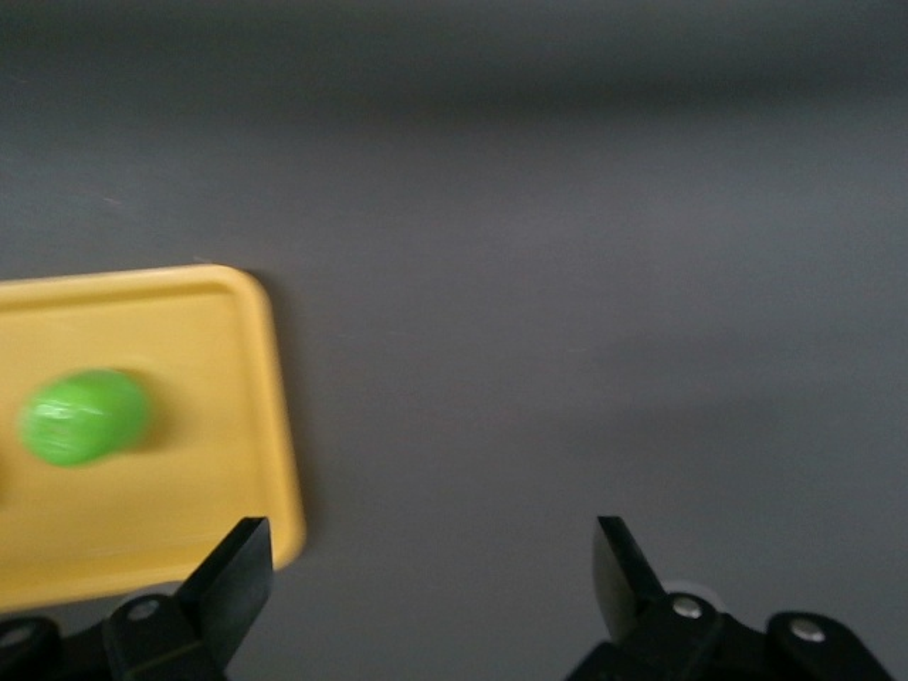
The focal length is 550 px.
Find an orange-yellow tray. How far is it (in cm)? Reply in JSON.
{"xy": [128, 521], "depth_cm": 47.6}
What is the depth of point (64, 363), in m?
0.451
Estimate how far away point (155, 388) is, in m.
0.463
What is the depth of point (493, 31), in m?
0.459
